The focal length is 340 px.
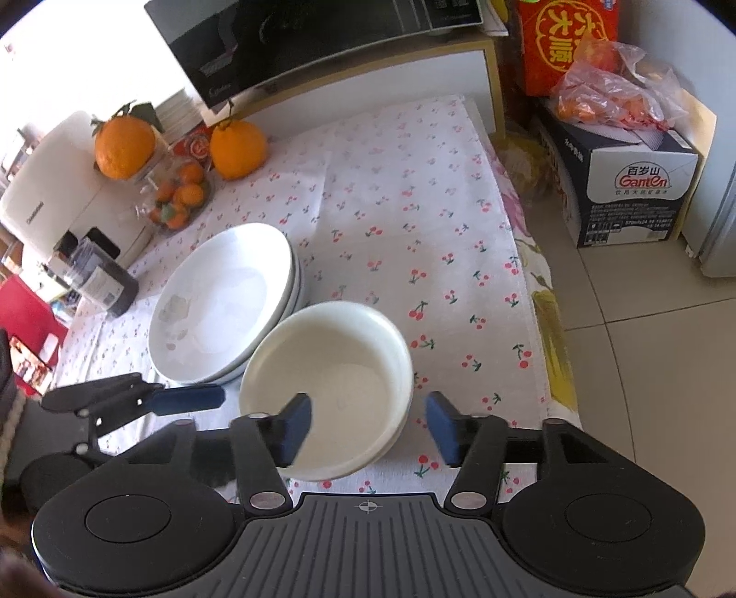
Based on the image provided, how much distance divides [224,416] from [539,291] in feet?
0.95

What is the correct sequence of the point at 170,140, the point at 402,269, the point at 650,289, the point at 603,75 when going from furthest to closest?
1. the point at 650,289
2. the point at 170,140
3. the point at 603,75
4. the point at 402,269

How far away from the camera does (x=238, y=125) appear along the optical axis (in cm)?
44.9

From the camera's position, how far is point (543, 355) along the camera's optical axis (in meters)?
0.22

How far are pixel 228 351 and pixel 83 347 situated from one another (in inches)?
15.76

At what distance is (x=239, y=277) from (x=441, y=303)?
0.678 feet

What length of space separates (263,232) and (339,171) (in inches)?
6.21

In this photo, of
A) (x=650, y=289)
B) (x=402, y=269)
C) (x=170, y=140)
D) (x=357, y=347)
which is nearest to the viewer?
(x=357, y=347)

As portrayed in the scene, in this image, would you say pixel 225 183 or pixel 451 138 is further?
pixel 225 183

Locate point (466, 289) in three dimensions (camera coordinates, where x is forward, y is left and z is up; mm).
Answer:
(271, -78, 23)

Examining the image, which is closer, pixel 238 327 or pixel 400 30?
pixel 238 327

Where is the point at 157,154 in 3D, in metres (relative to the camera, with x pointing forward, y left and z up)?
(0.408, 0.324, 0.250)

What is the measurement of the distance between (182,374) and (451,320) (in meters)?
0.24

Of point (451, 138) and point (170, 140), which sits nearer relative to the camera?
point (451, 138)

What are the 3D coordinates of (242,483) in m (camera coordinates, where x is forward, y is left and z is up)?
(0.061, 0.026, -0.034)

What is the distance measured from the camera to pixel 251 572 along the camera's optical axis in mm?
37

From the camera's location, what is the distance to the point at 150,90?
0.51 meters

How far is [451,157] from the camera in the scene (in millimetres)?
364

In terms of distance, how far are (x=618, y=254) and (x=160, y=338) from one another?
31.08 inches

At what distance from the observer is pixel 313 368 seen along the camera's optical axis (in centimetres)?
21.2

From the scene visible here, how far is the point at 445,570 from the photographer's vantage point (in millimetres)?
39

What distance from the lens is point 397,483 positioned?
8.27 inches

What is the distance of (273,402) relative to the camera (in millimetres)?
203
